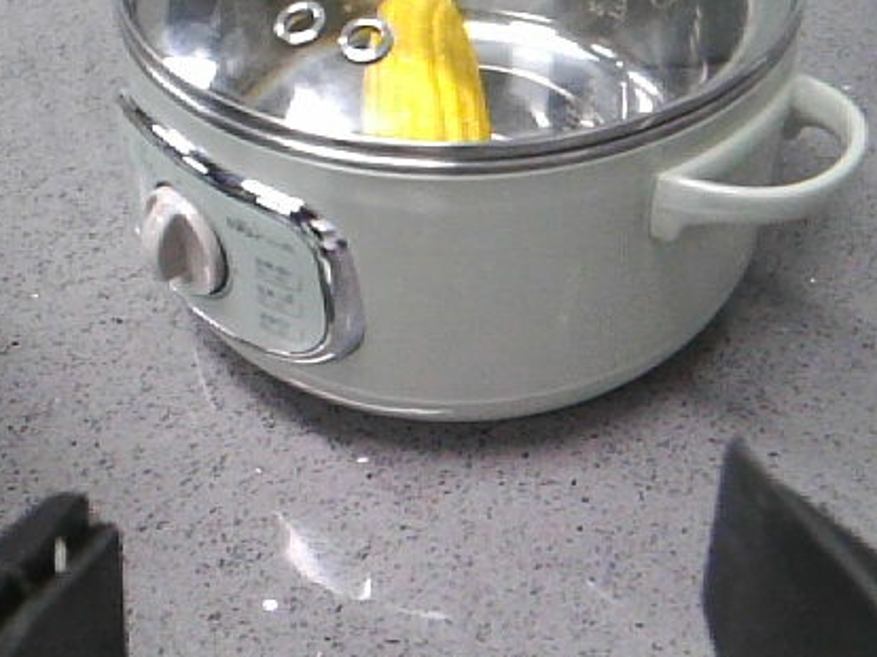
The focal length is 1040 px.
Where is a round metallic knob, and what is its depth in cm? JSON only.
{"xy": [185, 255], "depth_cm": 34.5}
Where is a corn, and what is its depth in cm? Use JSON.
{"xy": [424, 92], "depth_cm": 34.3}
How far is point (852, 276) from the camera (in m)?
0.44
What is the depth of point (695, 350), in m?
0.41
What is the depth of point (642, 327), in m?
0.35
